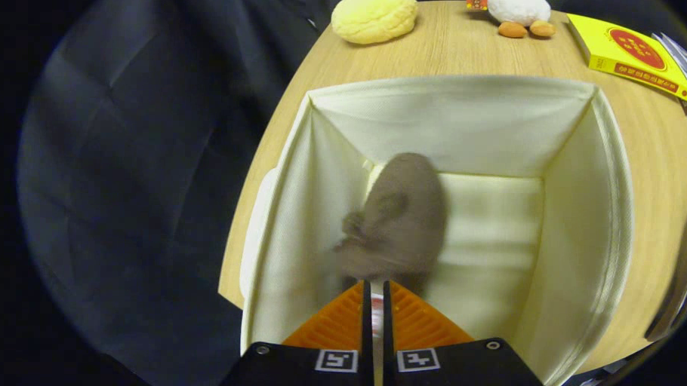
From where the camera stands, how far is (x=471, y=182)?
0.811 ft

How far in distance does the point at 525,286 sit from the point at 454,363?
0.678 ft

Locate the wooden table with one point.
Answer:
(669, 160)

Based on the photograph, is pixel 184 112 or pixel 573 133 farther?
pixel 184 112

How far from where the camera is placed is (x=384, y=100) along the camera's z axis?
0.167 m

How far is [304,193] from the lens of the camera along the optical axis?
0.192 metres

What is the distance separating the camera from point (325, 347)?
80 millimetres

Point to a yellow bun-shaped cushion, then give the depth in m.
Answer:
(374, 13), 0.308 m

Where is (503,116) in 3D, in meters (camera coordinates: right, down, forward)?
(0.115, -0.064, 0.145)

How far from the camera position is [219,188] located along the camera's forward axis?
0.766 meters

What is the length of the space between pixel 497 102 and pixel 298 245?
189 millimetres

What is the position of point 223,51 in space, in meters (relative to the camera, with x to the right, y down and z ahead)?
(-0.419, -0.522, 0.618)

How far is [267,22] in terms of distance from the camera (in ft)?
2.037

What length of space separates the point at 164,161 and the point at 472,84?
2.527ft

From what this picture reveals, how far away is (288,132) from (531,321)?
460mm

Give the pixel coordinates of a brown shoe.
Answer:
(404, 212)

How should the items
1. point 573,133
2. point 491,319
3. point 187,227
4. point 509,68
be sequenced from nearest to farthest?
point 573,133, point 491,319, point 509,68, point 187,227

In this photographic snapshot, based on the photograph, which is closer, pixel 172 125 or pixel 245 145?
pixel 172 125

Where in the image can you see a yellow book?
[626, 55]

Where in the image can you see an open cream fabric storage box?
[585,204]

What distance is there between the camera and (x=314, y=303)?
0.653ft

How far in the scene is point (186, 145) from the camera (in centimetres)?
63.7
